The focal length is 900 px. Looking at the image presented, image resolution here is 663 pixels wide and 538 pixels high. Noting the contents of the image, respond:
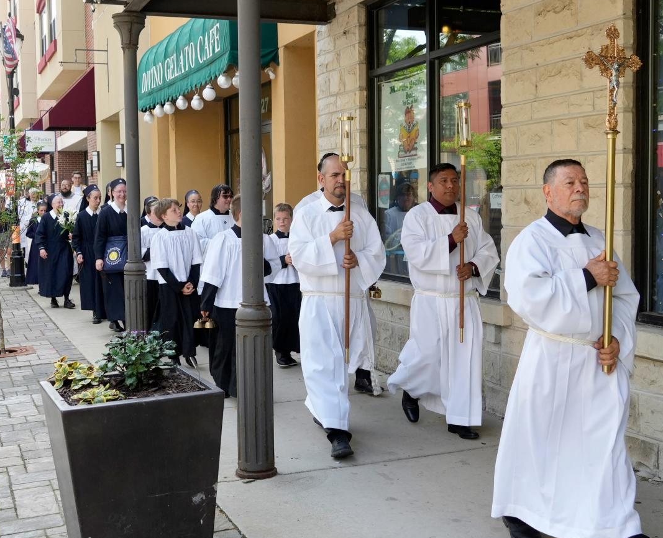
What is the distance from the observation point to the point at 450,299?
6.76 meters

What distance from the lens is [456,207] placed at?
702cm

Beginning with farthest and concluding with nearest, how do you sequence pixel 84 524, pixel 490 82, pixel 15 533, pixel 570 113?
pixel 490 82 > pixel 570 113 > pixel 15 533 > pixel 84 524

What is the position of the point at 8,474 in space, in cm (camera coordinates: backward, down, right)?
(-578, 133, -209)

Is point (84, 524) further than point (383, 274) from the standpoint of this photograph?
No

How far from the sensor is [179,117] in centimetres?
1691

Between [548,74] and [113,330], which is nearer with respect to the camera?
[548,74]

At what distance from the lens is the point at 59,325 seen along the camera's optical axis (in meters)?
12.8

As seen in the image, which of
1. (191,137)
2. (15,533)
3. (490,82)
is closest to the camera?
(15,533)

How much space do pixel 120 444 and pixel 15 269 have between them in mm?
16416

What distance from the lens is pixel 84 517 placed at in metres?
3.87

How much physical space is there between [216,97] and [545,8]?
10.9 m

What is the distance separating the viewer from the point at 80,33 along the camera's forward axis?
24699 mm

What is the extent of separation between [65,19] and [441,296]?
20.6 meters

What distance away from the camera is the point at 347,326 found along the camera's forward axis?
6468mm

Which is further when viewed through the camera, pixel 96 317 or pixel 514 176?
pixel 96 317

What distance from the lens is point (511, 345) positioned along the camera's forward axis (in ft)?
22.4

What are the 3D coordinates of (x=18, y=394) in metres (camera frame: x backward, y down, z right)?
(-8.20, 1.15, -2.87)

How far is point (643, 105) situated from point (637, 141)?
0.22 m

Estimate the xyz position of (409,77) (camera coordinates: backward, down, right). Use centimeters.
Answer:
(-858, -181, 73)

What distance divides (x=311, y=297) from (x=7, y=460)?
239 centimetres

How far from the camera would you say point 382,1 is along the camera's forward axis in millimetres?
8822

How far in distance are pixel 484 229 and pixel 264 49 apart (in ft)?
17.8
